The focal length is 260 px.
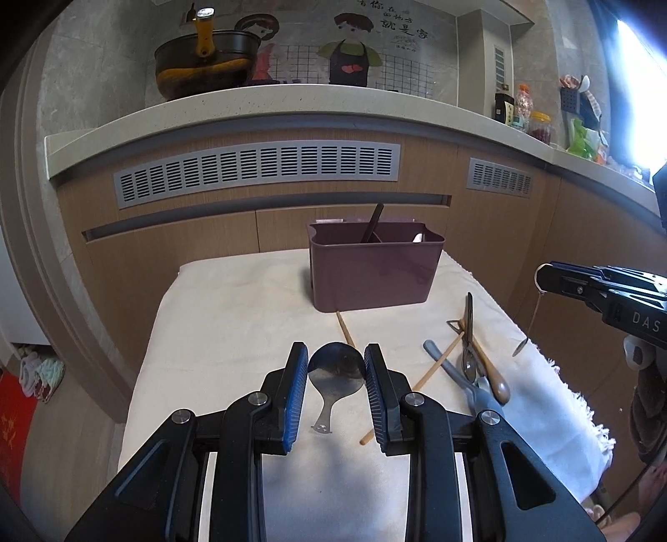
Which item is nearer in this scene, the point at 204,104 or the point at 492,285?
the point at 204,104

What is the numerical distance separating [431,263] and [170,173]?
0.480m

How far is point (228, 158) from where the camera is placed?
39.8 cm

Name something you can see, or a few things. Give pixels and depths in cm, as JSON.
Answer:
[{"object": "steel spoon", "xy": [335, 372], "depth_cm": 11.5}, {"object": "divided purple plastic caddy", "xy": [375, 273], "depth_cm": 33.4}]

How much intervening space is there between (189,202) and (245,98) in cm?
22.2

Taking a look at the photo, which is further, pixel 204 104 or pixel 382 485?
pixel 204 104

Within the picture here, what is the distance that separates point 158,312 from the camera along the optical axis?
341 mm

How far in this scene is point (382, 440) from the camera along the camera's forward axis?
0.069 meters

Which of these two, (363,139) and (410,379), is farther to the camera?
(363,139)

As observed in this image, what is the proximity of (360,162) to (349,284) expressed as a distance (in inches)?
10.54

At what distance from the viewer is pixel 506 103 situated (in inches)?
25.95

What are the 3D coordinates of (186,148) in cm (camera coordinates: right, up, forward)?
(-27.1, 24.4, 36.5)

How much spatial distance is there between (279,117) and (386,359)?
1.400 feet

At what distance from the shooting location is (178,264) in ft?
1.567

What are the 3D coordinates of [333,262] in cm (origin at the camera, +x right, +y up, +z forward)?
(-0.1, 2.5, 31.3)

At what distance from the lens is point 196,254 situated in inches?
18.89

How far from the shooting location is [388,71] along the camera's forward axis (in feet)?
2.572

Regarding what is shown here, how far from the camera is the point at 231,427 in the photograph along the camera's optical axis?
0.205 ft
